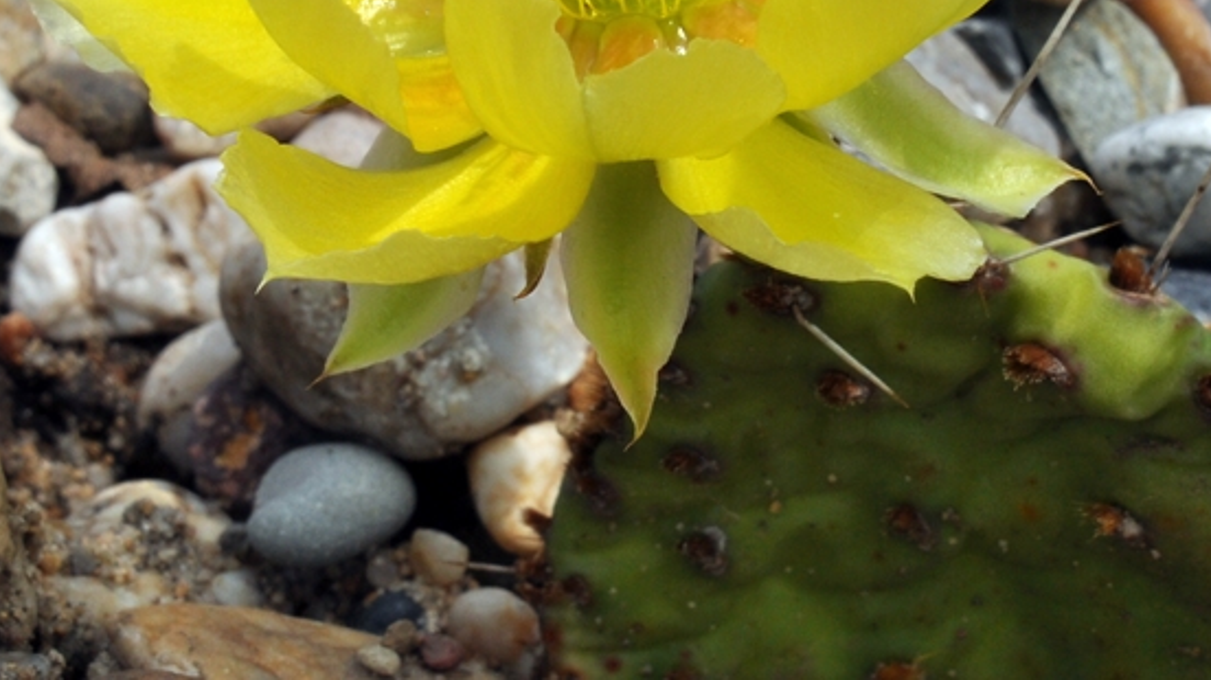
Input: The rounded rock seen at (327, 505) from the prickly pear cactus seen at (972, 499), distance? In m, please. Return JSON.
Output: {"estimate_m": 0.068}
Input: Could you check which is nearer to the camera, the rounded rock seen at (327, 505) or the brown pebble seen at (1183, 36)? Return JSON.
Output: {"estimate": "rounded rock"}
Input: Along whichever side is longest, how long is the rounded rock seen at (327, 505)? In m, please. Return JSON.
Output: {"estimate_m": 0.015}
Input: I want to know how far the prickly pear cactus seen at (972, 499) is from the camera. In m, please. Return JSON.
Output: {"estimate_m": 0.234}
